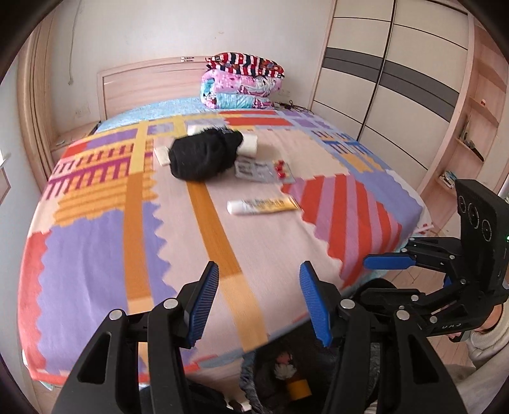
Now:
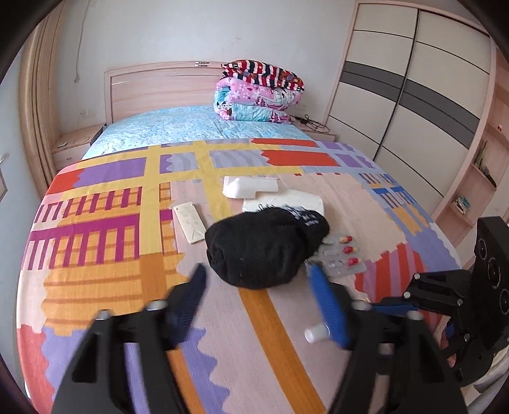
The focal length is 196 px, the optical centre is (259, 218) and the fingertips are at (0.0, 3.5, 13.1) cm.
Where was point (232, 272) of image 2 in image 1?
[179, 165]
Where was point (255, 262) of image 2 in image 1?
[191, 155]
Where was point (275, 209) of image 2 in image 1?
[209, 129]
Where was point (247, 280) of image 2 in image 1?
[187, 168]
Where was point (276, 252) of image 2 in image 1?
[202, 146]
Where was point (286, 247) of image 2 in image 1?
[208, 143]
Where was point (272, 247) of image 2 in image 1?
[200, 143]
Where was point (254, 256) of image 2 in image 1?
[190, 151]
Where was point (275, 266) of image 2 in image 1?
[202, 154]
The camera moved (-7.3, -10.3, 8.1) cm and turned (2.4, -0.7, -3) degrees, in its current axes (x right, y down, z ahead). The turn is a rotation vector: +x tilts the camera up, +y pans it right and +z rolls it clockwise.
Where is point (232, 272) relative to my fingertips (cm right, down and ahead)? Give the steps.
Same point in image 1: (179, 165)
Lens distortion: too large to triangulate
Depth ≈ 14.7 cm
Right of the camera ≈ -2.1 cm
Down from the camera ≈ 4.2 cm
From the fingertips = (right, down, depth) - fingertips = (-2.1, 4.2, 14.7) - (0.0, 3.5, 13.1) = (-2.1, 0.7, 1.6) cm
Between the fingers? maybe
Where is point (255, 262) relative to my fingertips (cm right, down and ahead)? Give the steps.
Same point in image 1: (191, 155)
Lens distortion: too large to triangulate
Depth ≈ 13.9 cm
Right of the camera = (x - centre x) · depth / focal length = (255 - 259) · 13.9 / 196 = -0.3 cm
Down from the camera = (y - centre y) · depth / focal length = (262 - 218) · 13.9 / 196 = 3.1 cm
From the fingertips = (right, down, depth) - fingertips = (-0.3, 3.1, 13.9) - (0.0, 3.5, 13.1) = (-0.3, -0.4, 0.8) cm
Between the fingers? maybe
